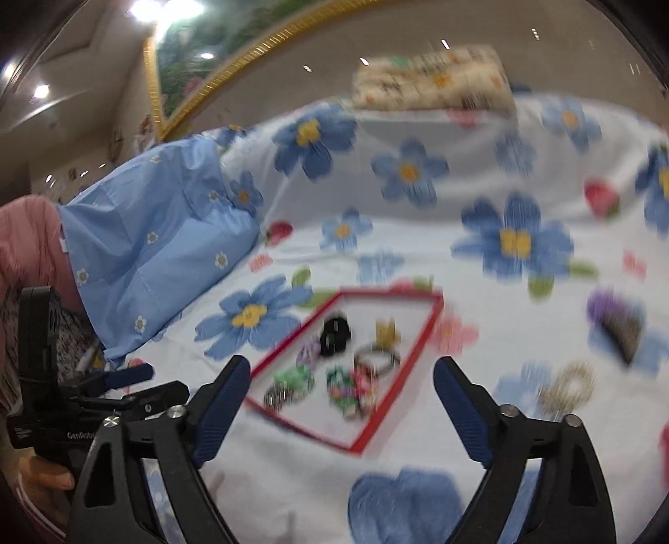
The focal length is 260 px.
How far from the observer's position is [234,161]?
2.593 feet

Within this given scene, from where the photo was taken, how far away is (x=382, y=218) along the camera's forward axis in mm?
627

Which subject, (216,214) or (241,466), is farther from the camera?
(216,214)

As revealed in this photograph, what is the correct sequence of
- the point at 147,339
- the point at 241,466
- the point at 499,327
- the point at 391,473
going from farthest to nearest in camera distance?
the point at 147,339 → the point at 499,327 → the point at 241,466 → the point at 391,473

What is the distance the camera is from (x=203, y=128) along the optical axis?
1062 mm

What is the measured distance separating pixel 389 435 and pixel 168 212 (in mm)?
948

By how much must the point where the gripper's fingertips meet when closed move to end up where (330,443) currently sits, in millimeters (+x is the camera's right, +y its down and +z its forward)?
(-11, 114, 87)

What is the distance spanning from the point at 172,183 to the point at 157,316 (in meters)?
0.527

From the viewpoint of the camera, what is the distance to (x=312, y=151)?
0.626 m

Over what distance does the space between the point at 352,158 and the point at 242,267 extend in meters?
0.451

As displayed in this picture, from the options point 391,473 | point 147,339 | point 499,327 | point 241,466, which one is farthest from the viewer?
point 147,339

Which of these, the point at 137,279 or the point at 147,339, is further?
the point at 137,279

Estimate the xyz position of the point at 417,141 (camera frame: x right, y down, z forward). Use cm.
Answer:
(18.4, -34.3, 51.9)

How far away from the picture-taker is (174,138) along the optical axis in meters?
1.193

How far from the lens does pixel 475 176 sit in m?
0.499

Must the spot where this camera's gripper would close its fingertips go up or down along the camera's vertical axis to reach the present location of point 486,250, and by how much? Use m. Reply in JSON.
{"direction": "up", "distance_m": 0.114}

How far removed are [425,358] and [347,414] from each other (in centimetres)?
12.8

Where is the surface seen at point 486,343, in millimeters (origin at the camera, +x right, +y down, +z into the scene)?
(195, 75, 299)

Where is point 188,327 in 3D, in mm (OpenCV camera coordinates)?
(-380, 100, 561)

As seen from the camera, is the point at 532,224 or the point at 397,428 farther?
the point at 532,224

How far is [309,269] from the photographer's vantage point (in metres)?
0.641

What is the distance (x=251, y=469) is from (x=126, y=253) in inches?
30.59

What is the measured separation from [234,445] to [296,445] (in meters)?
0.075

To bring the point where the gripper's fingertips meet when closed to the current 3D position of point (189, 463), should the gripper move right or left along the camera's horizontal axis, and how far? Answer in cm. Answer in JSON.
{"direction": "left", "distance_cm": 4.1}

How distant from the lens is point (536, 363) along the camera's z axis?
0.237 metres

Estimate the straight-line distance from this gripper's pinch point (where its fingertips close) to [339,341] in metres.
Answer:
0.257

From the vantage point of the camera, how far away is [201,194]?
0.821 m
